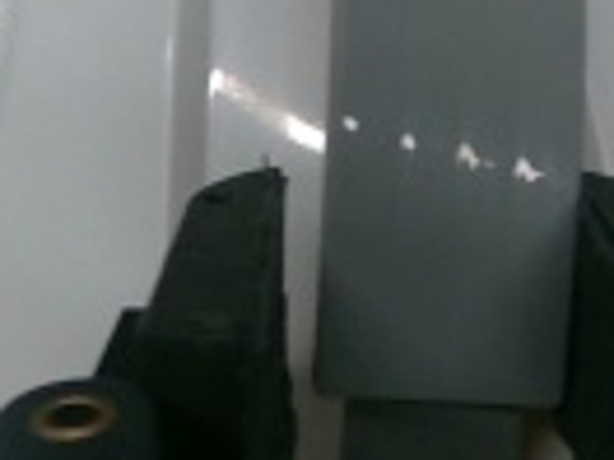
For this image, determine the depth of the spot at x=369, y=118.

approx. 0.096 m

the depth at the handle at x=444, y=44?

approx. 0.098 m

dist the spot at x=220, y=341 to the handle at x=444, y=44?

approx. 0.041 m

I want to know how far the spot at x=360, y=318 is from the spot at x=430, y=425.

approx. 0.017 m

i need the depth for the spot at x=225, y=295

approx. 0.079 m

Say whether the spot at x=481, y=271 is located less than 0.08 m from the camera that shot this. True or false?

false

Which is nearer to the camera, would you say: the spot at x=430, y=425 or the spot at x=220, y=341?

the spot at x=220, y=341

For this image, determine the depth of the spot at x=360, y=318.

approx. 0.097 m

